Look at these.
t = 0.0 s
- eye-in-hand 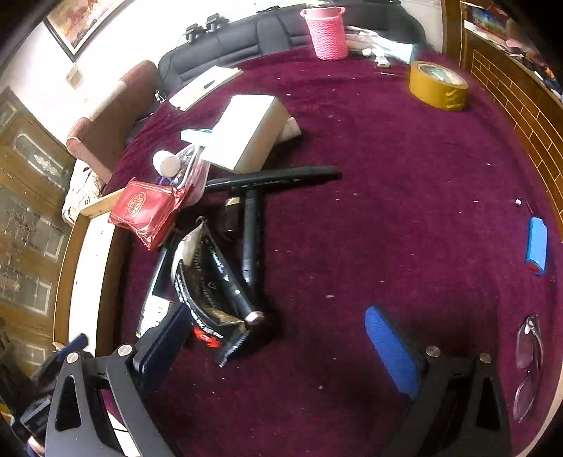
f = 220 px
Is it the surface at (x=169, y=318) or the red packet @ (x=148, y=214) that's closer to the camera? the surface at (x=169, y=318)
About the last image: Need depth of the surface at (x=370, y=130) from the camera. 0.247 meters
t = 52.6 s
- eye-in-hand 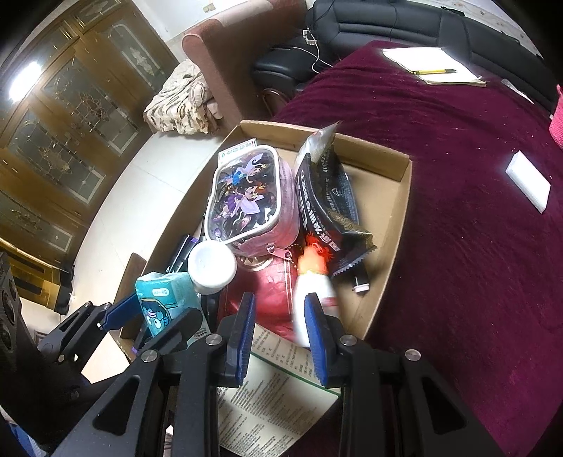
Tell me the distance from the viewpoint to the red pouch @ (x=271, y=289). 0.166 meters
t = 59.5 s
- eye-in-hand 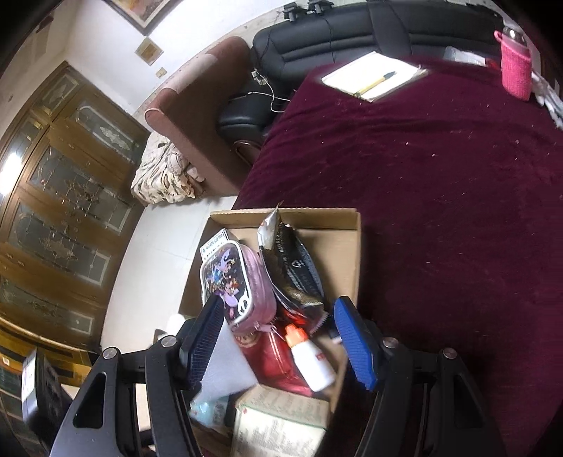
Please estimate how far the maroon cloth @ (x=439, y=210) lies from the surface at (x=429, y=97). 0.260 meters
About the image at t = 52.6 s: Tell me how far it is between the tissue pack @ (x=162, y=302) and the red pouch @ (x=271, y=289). 0.083 meters
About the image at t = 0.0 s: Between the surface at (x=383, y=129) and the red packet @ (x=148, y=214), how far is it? 0.323 meters
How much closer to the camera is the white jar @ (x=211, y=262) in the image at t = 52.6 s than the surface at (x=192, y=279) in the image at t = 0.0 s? 0.039 meters
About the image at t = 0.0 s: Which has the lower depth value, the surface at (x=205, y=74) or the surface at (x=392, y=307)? the surface at (x=392, y=307)
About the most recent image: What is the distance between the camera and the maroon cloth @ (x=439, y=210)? 0.201 meters
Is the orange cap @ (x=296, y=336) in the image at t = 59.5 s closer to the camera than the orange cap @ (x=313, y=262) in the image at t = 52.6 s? no
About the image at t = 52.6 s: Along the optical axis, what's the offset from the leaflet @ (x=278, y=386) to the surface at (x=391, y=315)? 0.054 meters
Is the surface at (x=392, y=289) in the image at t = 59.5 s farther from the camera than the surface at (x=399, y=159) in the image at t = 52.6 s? yes
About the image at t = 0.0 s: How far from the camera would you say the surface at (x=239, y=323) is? 0.157 meters
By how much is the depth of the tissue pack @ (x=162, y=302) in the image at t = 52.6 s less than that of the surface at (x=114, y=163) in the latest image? 2.042 meters
